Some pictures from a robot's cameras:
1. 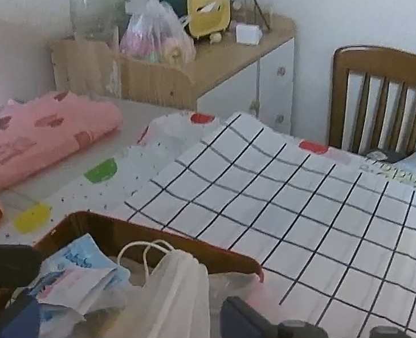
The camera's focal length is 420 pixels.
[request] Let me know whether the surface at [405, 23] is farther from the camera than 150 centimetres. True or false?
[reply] false
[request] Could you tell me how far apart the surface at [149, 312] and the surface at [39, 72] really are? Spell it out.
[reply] seventy-two centimetres
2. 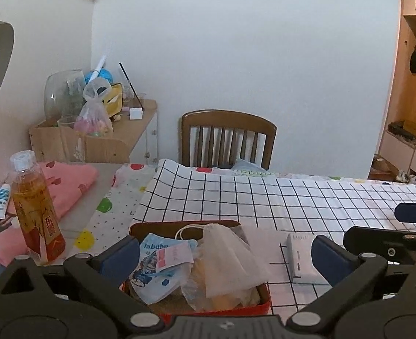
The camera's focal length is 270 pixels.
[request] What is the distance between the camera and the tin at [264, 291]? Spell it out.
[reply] thirty-two centimetres
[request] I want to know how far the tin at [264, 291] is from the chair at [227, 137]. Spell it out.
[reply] one hundred six centimetres
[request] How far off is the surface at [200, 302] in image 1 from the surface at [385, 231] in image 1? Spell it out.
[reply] twenty-seven centimetres
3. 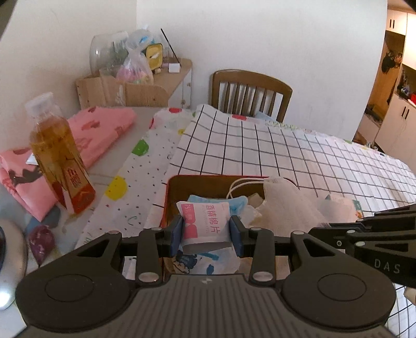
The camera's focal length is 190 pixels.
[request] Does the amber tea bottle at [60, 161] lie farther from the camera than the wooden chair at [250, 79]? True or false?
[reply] false
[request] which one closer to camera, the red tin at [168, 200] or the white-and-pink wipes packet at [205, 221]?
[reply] the white-and-pink wipes packet
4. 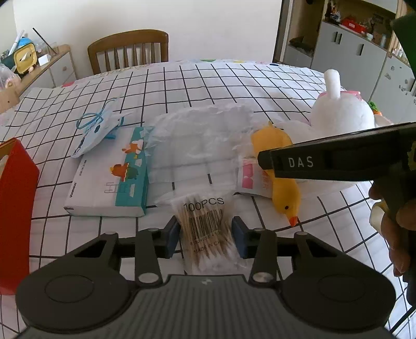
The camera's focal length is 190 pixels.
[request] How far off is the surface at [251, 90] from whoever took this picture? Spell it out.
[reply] thirty-four centimetres
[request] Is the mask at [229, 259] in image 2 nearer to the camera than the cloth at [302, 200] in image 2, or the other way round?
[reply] the mask
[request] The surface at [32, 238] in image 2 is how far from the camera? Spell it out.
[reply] thirty-seven centimetres
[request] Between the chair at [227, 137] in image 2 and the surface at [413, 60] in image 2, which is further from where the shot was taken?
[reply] the surface at [413, 60] in image 2
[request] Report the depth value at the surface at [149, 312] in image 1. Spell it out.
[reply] twenty-five centimetres
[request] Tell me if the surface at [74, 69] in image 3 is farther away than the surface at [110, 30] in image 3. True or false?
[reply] false
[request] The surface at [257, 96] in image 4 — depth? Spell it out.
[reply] thirty-three centimetres
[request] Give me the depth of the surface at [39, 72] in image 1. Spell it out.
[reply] eighty-two centimetres
